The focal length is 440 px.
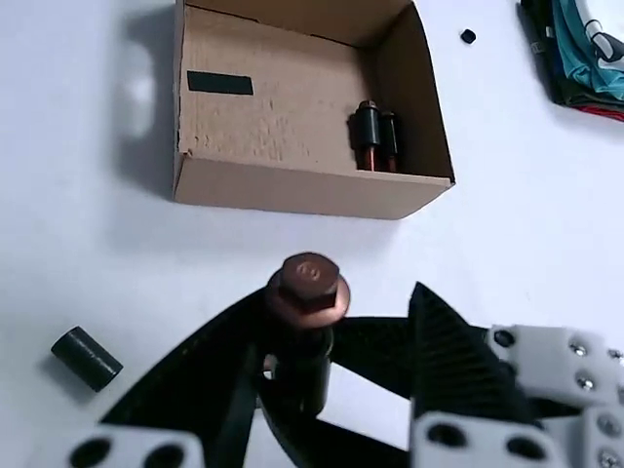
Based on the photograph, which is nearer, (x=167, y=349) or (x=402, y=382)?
(x=402, y=382)

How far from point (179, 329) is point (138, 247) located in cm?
5.9

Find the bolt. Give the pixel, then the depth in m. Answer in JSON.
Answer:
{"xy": [309, 283], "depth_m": 0.110}

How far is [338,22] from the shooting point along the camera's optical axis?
0.393 metres

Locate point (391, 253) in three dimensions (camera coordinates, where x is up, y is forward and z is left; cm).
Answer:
(-1.5, 34.8, -6.2)

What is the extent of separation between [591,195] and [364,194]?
1.019ft

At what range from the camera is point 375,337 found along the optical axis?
14.4 centimetres

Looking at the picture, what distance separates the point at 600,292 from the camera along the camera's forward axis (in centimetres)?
41.8

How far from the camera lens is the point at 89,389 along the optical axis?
23.9 centimetres

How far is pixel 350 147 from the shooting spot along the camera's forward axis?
37.5cm

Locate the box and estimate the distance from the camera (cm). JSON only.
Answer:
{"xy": [284, 108], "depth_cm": 36.6}

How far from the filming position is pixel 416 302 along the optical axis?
0.126 metres

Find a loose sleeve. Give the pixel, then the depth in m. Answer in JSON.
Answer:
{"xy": [86, 358], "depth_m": 0.231}

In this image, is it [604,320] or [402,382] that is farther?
[604,320]

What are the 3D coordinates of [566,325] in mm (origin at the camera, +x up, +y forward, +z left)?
(-79, 385, -221)

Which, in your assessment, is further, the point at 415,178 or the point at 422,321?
the point at 415,178

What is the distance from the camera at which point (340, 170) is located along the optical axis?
278mm

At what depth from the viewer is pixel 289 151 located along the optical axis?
1.146 feet

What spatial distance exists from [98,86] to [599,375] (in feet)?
1.099

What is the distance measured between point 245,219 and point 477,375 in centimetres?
23.8
